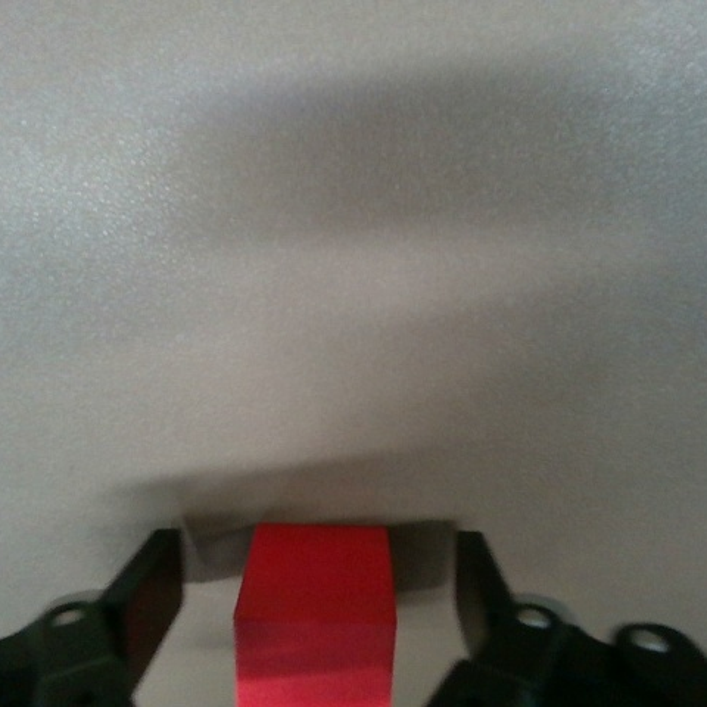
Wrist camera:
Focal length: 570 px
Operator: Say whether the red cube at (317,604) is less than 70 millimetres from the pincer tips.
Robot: yes
